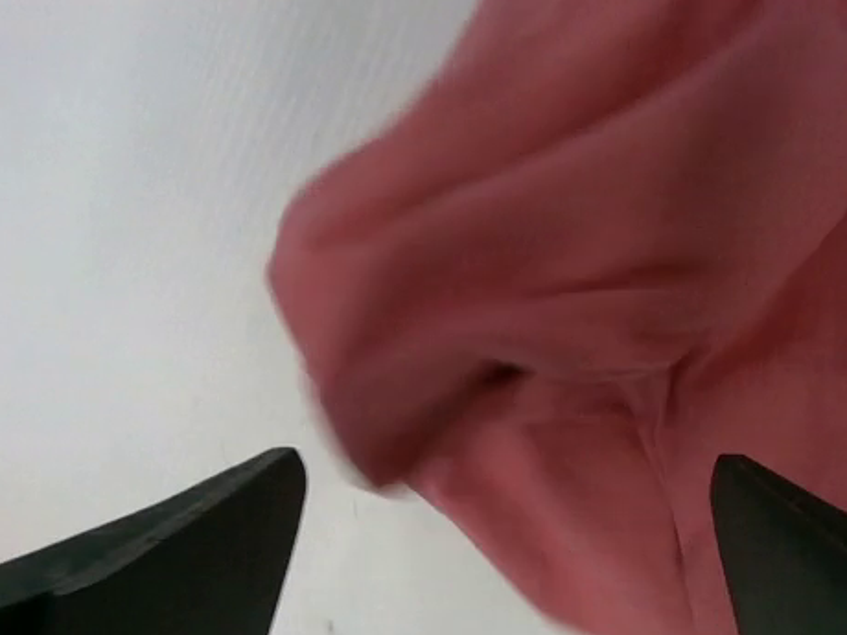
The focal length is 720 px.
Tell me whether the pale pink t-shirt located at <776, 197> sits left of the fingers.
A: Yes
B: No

B: No

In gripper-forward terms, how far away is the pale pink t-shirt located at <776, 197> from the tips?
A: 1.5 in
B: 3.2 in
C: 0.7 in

B: 3.2 in

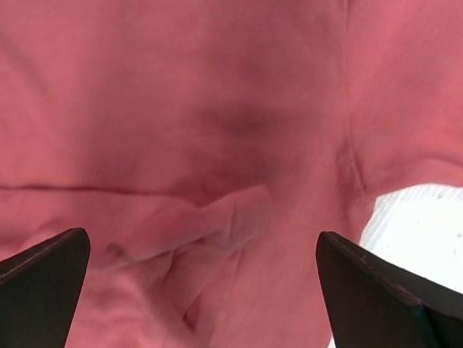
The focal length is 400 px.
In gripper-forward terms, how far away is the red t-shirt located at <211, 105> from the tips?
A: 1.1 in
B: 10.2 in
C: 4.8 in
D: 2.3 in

D: 2.3 in

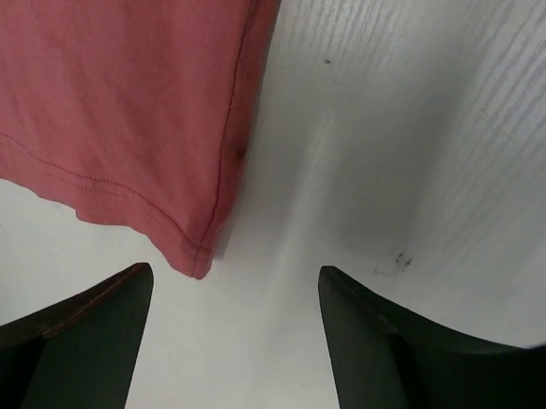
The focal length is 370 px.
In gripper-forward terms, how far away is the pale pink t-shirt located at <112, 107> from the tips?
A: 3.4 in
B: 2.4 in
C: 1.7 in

B: 2.4 in

